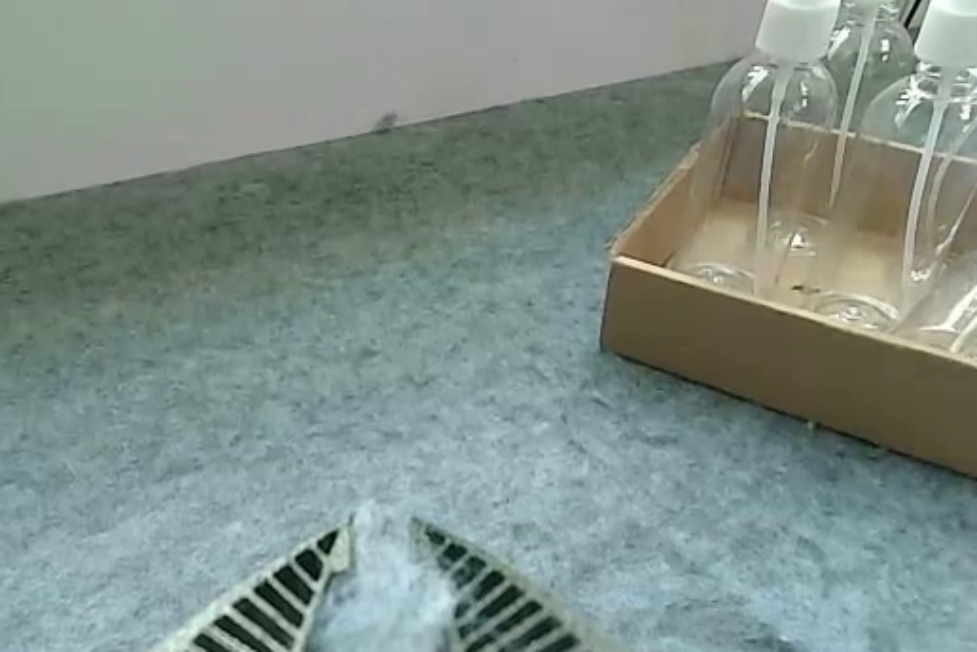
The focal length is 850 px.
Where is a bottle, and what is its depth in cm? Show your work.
Position in the image: (775, 97)
Opposite edges: (712, 104), (826, 133)
Apparent size = sqrt((826 - 712)^2 + (133 - 104)^2) = 118 px
Actual size ≈ 4.3 cm
Distance from the camera = focal length * actual size / apparent size = 850 * 4.3 / 118 = 31.0 cm
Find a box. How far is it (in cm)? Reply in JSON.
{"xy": [926, 402], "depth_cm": 26.9}
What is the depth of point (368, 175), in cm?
43.9
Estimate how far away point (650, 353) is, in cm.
31.7
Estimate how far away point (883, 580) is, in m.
0.249
